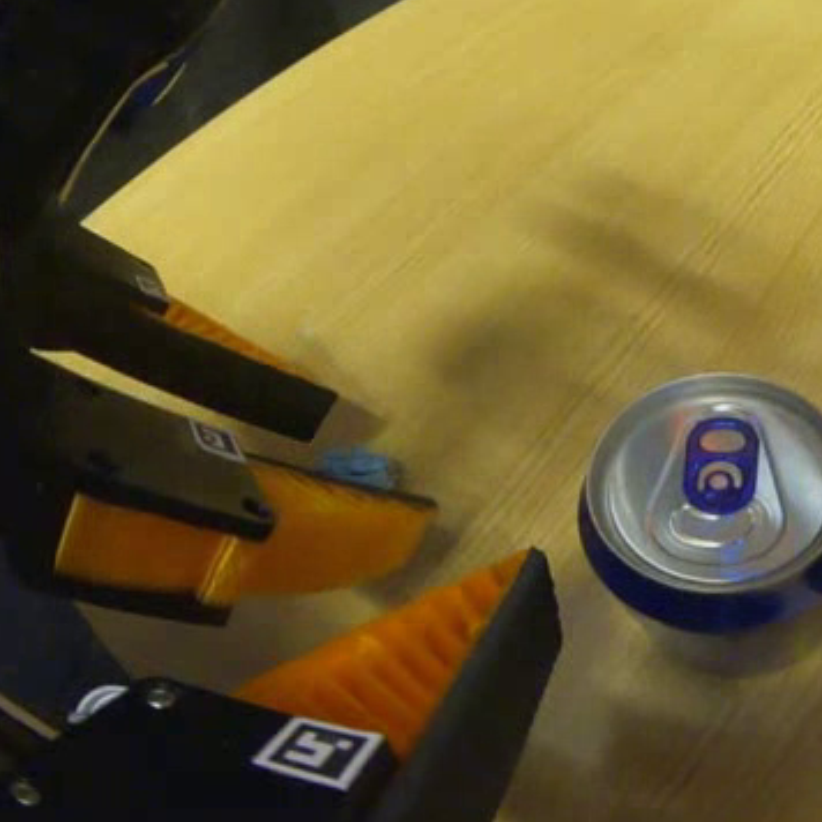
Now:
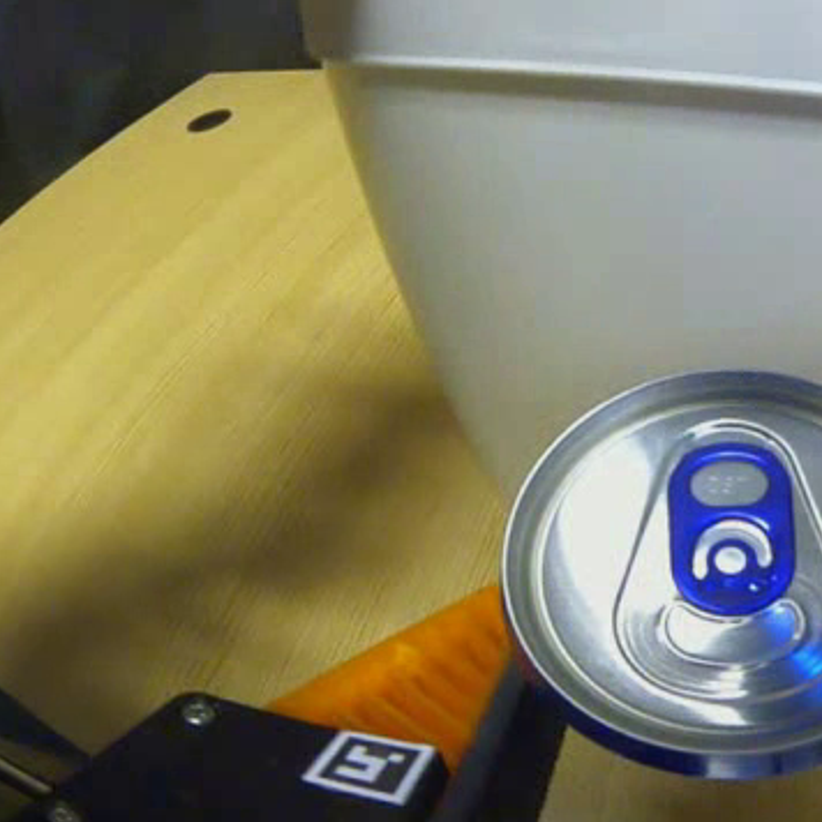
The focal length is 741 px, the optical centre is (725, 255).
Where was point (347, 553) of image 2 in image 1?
hidden
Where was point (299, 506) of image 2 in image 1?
hidden
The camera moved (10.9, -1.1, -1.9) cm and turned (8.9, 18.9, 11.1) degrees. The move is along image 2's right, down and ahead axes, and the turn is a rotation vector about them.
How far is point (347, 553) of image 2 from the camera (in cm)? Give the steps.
Match in image 1: hidden, so can't triangulate
Estimated depth: about 26.7 cm
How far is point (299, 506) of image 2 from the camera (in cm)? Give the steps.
Match in image 1: hidden, so can't triangulate
Estimated depth: about 28.3 cm
